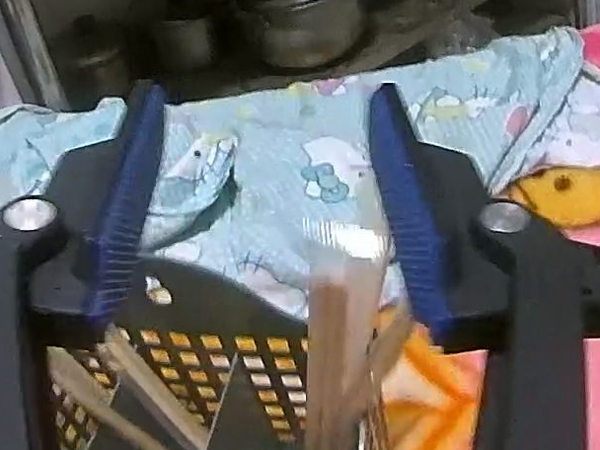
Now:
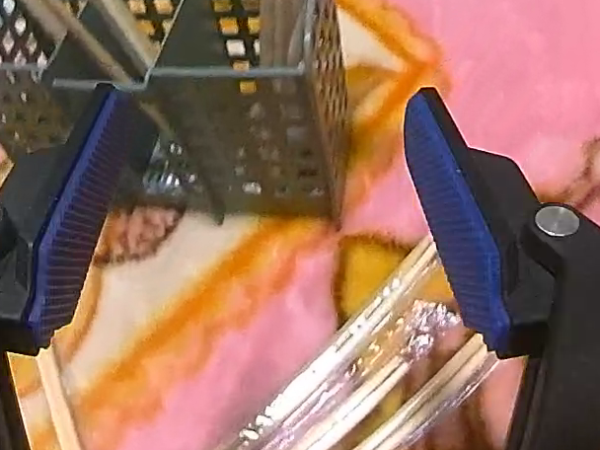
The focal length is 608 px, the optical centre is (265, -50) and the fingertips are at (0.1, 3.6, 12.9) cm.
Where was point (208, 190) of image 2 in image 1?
out of view
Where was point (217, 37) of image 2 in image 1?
[262, 419]
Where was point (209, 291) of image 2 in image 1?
out of view
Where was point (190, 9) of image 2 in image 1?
[234, 399]
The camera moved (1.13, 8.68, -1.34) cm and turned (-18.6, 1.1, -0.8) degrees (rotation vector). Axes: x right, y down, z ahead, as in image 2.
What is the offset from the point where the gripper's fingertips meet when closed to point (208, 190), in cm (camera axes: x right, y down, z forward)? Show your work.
In image 1: out of view, so can't triangulate
Estimated depth ≈ 26.1 cm
Right of the camera ≈ -2.6 cm
Down from the camera ≈ 11.0 cm
Offset = (right, down, depth) − fingertips = (-2.6, 11.0, 26.1) − (0.1, 3.6, 12.9) = (-2.7, 7.4, 13.2) cm
Would the fingertips close on that exact spot? no
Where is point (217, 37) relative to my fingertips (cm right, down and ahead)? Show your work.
In image 1: (262, 419)
Lens distortion: too large to triangulate
Estimated depth ≈ 28.5 cm
Right of the camera = (x − centre x) × depth / focal length = (217 − 265) × 28.5 / 608 = -2.2 cm
Down from the camera = (y − centre y) × depth / focal length = (37 − (-50)) × 28.5 / 608 = 4.1 cm
Offset = (right, down, depth) − fingertips = (-2.2, 4.1, 28.5) − (0.1, 3.6, 12.9) = (-2.3, 0.5, 15.6) cm
Would the fingertips close on that exact spot? no
